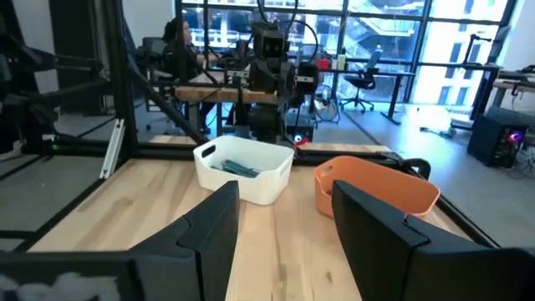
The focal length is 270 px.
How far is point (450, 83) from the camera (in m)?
4.426
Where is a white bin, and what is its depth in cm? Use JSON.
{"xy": [264, 157], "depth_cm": 64.0}
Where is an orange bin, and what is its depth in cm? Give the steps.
Pixel: (404, 191)
Edge pixels: (315, 186), (438, 188)
Size in pixels = √((438 − 315)² + (188 − 186)²) = 123 px
True size ≈ 21.6 cm
Depth = focal length × true size ÷ size in pixels = 270 × 21.6 ÷ 123 = 47.4 cm
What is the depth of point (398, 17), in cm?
411.1
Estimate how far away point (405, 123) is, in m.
4.252
